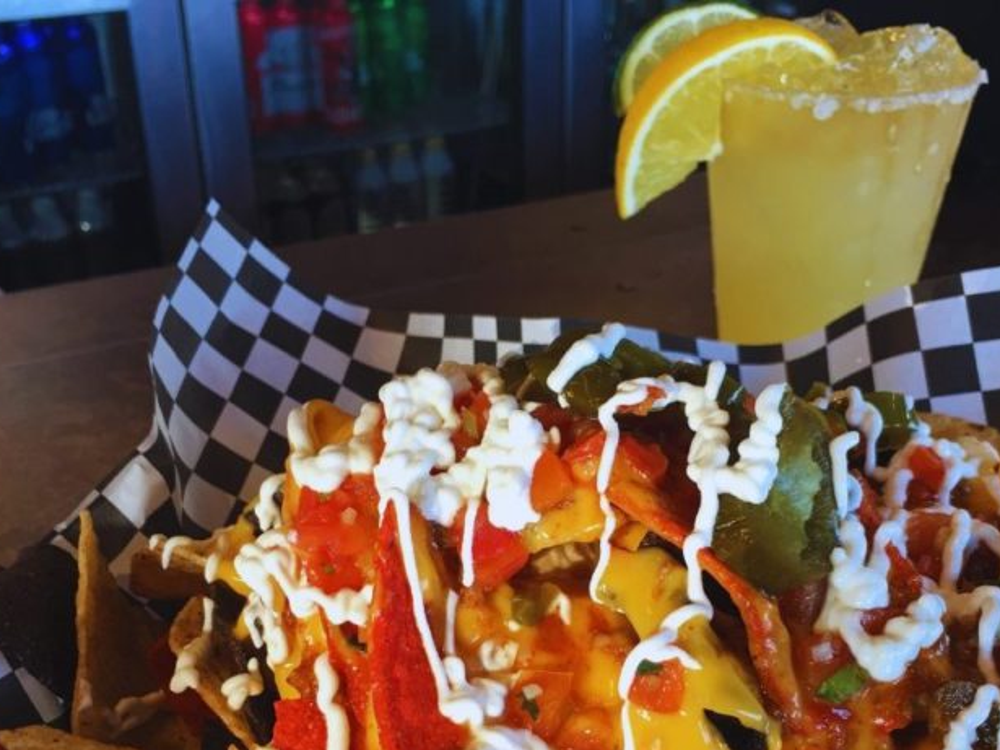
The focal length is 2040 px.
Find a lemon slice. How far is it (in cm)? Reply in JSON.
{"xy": [696, 100], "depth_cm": 56.7}
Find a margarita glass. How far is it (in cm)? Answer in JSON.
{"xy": [833, 181], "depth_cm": 57.9}
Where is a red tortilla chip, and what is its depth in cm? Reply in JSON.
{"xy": [408, 693], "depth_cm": 41.8}
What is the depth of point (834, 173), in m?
0.576
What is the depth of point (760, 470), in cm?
39.7
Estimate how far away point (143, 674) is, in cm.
48.0
